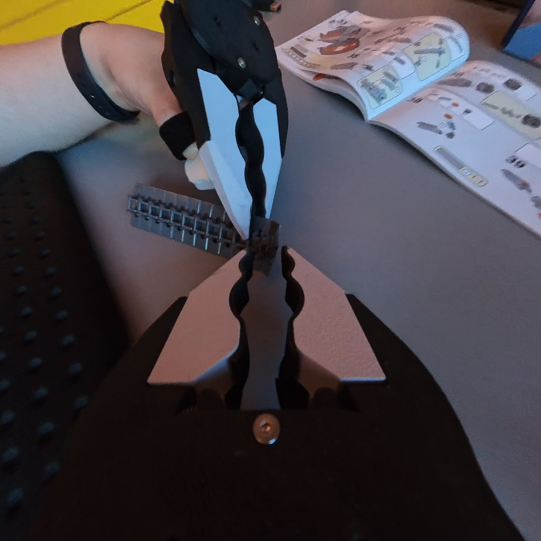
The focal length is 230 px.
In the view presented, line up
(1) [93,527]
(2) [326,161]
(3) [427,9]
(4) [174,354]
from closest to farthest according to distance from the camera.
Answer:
1. (1) [93,527]
2. (4) [174,354]
3. (2) [326,161]
4. (3) [427,9]

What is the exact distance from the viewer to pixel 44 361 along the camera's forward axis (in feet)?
0.481

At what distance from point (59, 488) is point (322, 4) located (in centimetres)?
51.6

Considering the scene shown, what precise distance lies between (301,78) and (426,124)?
15.1 centimetres

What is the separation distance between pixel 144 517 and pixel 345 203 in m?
0.195

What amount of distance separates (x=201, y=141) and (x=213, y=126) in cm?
1.2

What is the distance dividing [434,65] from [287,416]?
32.2 cm

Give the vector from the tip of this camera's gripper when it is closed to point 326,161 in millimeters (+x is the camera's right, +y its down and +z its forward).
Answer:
(53, -86, 54)

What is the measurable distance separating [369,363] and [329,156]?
0.639ft

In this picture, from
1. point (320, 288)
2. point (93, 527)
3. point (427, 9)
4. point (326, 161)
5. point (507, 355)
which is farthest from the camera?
point (427, 9)

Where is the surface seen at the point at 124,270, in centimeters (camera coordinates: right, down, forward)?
(-12.4, 0.0, 19.3)

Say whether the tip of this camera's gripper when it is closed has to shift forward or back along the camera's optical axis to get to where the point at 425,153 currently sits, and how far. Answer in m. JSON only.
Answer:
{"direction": "forward", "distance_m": 0.036}

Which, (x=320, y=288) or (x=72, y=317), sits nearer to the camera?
(x=320, y=288)

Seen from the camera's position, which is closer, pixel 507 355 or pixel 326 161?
pixel 507 355

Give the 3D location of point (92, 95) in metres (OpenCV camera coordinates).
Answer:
(-0.155, -0.153, 0.198)

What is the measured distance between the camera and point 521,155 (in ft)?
0.583

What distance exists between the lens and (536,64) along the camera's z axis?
21.6 cm

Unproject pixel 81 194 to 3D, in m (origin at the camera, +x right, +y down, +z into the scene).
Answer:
(-0.197, -0.079, 0.237)

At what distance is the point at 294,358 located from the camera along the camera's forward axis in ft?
0.234

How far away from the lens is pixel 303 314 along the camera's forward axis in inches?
3.37

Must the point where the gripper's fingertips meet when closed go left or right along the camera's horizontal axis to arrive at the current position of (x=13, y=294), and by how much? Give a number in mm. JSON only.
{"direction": "left", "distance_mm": 193}

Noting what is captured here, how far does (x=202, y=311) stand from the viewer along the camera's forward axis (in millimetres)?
87

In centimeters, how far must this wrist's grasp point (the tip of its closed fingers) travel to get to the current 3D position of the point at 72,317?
14.3

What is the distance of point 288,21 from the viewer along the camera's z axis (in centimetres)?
31.6

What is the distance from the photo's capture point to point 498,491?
109mm

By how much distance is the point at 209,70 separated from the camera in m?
0.138

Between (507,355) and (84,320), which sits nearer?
(507,355)
